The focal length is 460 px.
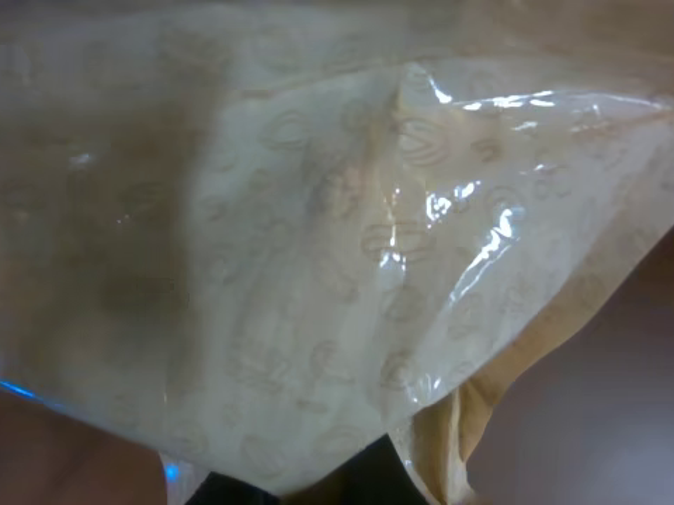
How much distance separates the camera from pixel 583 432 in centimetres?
28.2

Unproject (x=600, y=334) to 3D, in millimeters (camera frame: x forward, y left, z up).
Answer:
(296, -166, -52)

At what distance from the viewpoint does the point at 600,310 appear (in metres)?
0.299

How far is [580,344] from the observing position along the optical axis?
0.296m

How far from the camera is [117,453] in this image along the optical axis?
0.289 meters

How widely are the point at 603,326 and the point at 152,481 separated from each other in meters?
0.304

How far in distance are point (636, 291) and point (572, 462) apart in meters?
0.115

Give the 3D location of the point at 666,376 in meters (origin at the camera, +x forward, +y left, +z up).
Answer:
(0.288, -0.200, -0.076)

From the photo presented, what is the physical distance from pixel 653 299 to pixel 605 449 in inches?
3.89

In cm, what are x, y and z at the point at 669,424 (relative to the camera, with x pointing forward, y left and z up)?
(28.1, -19.6, -10.2)

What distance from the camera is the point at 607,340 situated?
0.968ft

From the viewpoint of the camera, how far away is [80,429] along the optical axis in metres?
0.294

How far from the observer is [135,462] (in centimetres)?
28.7

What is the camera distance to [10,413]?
29.9 cm

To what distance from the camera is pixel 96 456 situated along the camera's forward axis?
0.289 metres
